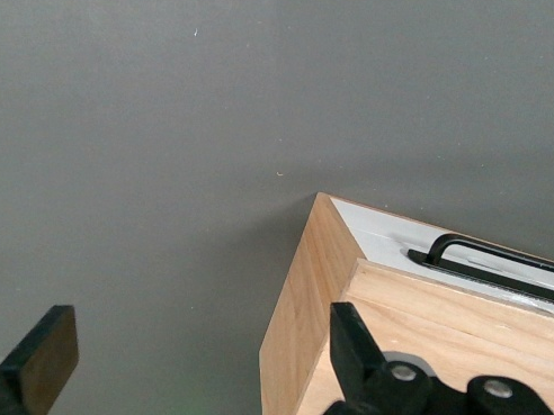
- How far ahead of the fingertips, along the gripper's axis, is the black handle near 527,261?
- 0.247 m
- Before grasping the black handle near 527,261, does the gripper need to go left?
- no
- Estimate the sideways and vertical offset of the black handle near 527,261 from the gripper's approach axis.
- right 0.292 m / down 0.049 m
